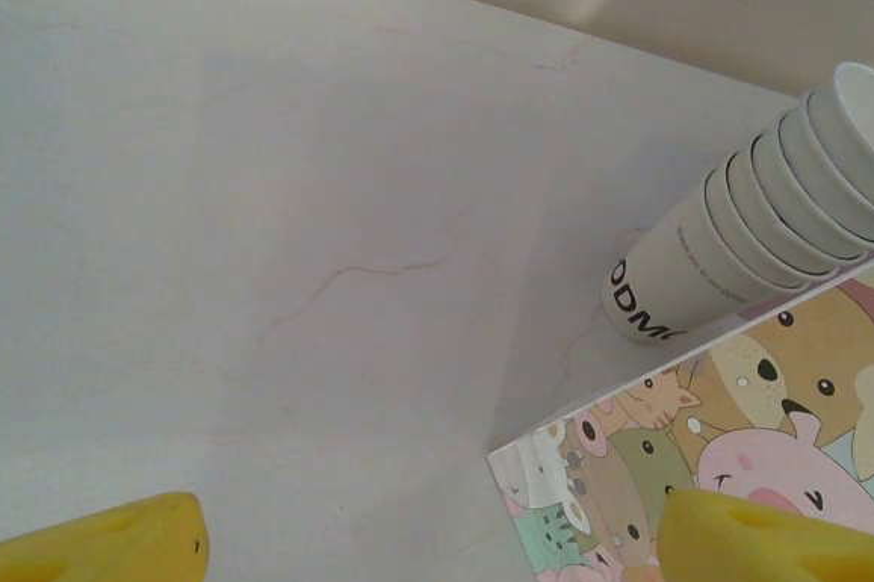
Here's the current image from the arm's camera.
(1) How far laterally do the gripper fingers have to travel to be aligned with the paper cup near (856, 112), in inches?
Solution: Right by 8 in.
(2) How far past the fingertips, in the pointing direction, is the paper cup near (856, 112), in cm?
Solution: Around 23 cm.
